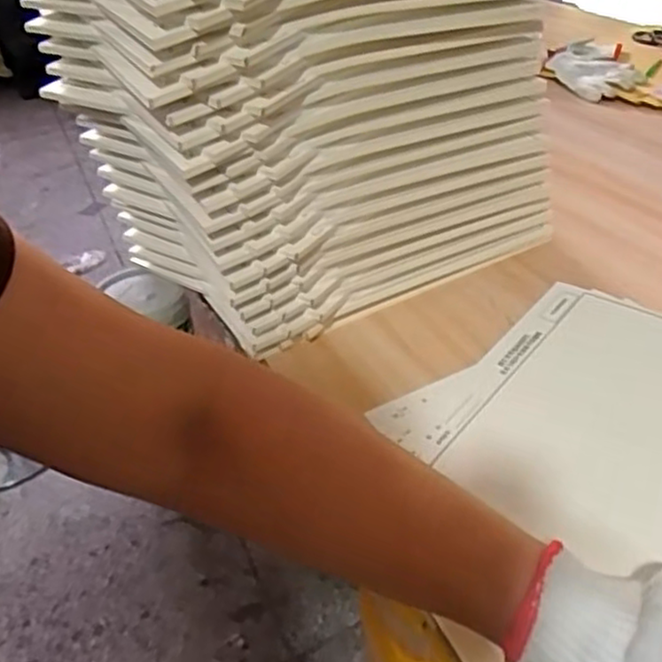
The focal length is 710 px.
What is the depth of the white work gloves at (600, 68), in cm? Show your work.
Edges: (544, 72), (641, 72)
Real size ≈ 18.7 cm
Apparent size = 641 − 544 = 97 px
Depth = focal length × real size / apparent size = 710 × 18.7 / 97 = 136.9 cm
